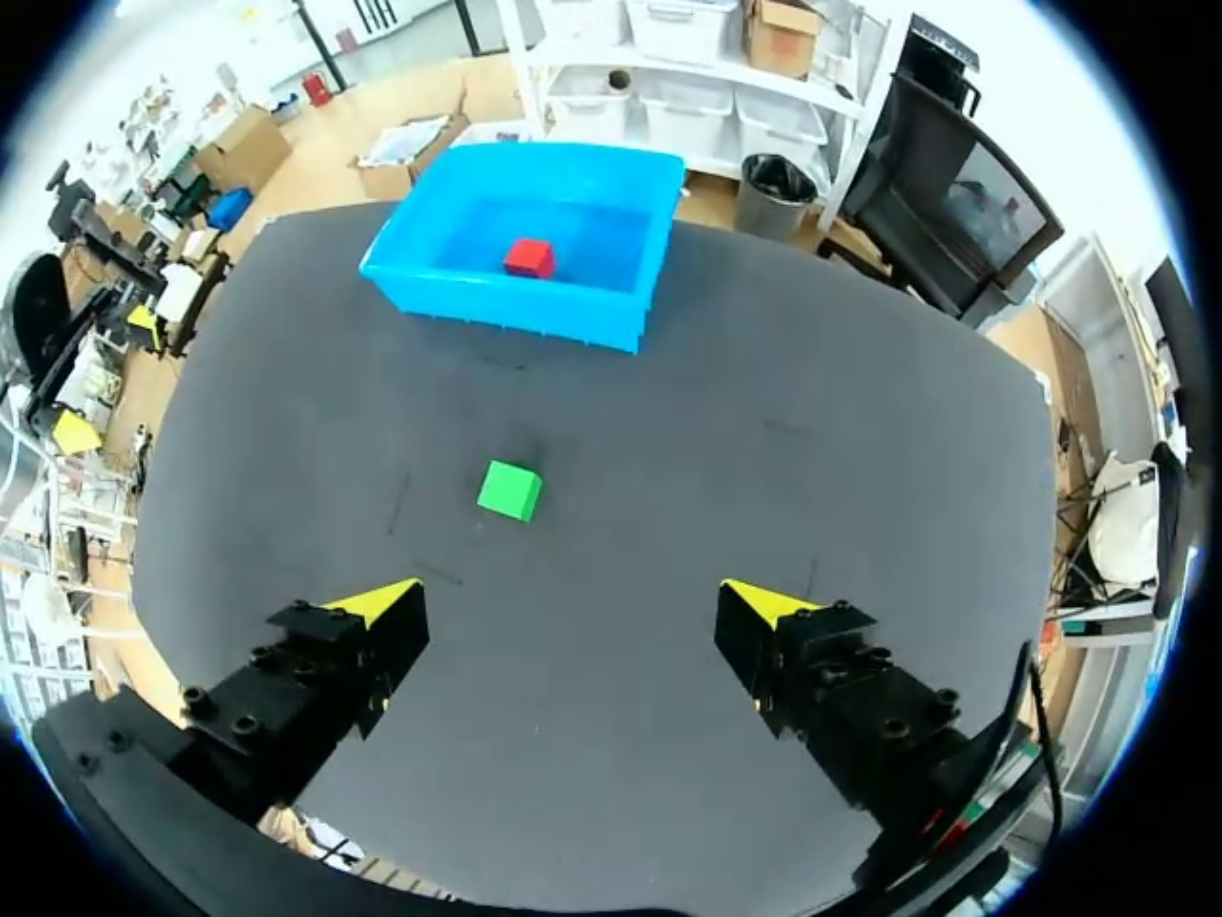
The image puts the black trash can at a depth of 37.5 inches.
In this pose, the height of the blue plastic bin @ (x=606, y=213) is 2.8 inches.
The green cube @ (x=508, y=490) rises 1.1 inches from the table.
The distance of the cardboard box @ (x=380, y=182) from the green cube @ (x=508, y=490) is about 61.6 inches.
